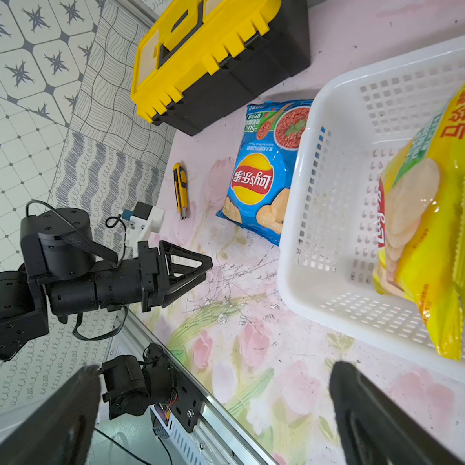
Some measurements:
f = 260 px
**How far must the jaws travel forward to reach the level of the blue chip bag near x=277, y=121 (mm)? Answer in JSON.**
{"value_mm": 373}

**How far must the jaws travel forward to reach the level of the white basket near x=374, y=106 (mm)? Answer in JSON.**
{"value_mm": 289}

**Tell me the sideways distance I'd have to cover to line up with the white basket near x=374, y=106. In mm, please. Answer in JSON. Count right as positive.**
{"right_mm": 195}

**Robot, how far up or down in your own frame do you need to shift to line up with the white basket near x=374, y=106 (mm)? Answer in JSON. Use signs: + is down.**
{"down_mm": -68}

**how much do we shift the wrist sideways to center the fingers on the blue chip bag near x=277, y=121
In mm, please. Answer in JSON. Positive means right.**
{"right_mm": 97}

